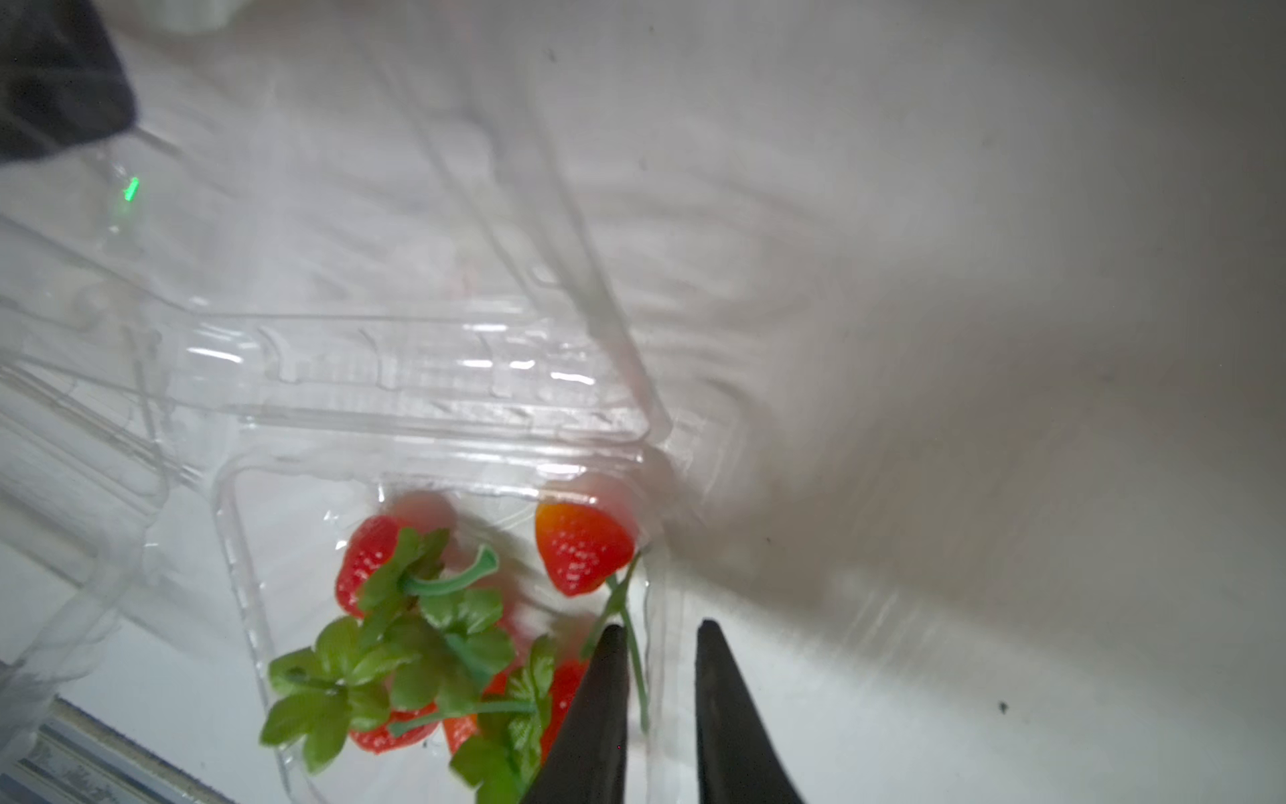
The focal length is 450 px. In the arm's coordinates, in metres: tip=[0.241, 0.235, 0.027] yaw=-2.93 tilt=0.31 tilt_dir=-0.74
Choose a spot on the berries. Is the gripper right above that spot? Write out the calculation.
Berries: pixel (581, 546)
Going straight down, the gripper lands at: (661, 589)
Offset right in the picture ≈ -0.020 m
Offset up in the picture ≈ 0.011 m
Picture right, in the arm's axes = (cos(yaw), sin(yaw)) = (cos(-2.93), sin(-2.93)) = (-0.978, -0.210)
Picture up, in the arm's axes = (-sin(yaw), cos(yaw)) = (0.210, -0.978)
Move = offset right * picture right + offset up * picture up = -0.020 * (-0.978, -0.210) + 0.011 * (0.210, -0.978) = (0.022, -0.007) m
Target = tip + move = (0.241, 0.235) + (0.022, -0.007) = (0.263, 0.228) m
Length of the move = sqrt(0.022^2 + (-0.007)^2) = 0.023 m
Lined up (within 0.02 m)? 0.023 >= 0.02, so no
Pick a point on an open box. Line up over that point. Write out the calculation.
Open box: pixel (229, 544)
Going straight down, the gripper lands at: (661, 589)
Offset right in the picture ≈ -0.136 m
Offset up in the picture ≈ -0.003 m
Picture right, in the arm's axes = (cos(yaw), sin(yaw)) = (cos(-2.93), sin(-2.93)) = (-0.978, -0.210)
Picture up, in the arm's axes = (-sin(yaw), cos(yaw)) = (0.210, -0.978)
Move = offset right * picture right + offset up * picture up = -0.136 * (-0.978, -0.210) + (-0.003) * (0.210, -0.978) = (0.132, 0.031) m
Target = tip + move = (0.241, 0.235) + (0.132, 0.031) = (0.373, 0.266) m
Length of the move = sqrt(0.132^2 + 0.031^2) = 0.136 m
Lined up already (within 0.02 m)? 0.136 >= 0.02, so no
